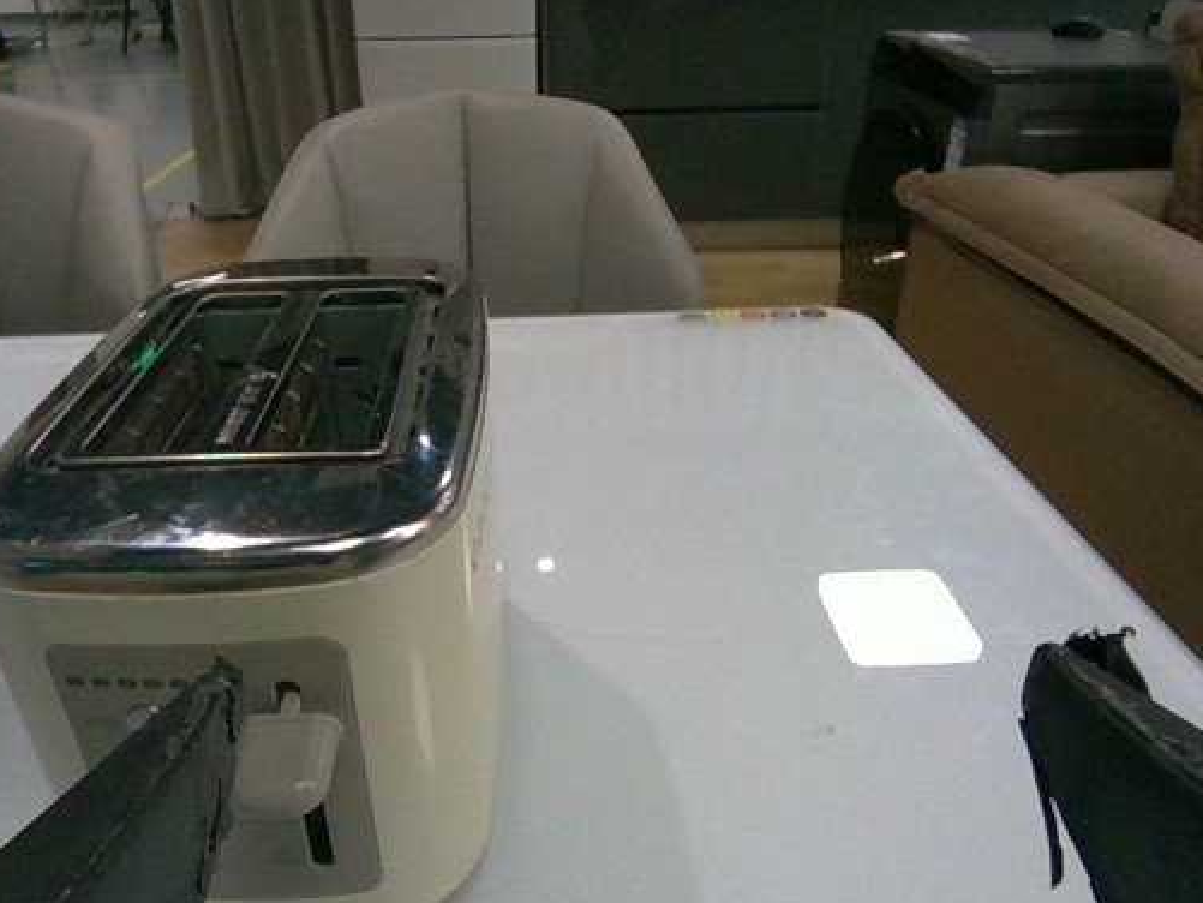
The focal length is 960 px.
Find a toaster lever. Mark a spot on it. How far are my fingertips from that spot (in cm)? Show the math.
Where the fingertips would meet: at (588, 677), depth ≈ 10.0 cm
Toaster lever: at (284, 752), depth ≈ 24.9 cm
Forward = object depth - fingertip depth = 24.9 - 10.0 = 14.9 cm
Right of the fingertips ≈ -6.8 cm
Down from the fingertips ≈ 5.3 cm
Distance = √(forward² + right² + down²) = √(14.9² + (-6.8)² + 5.3²) = 17.2 cm
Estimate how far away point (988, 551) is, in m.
0.559
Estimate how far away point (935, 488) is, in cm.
62.0
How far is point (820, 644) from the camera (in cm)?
49.4
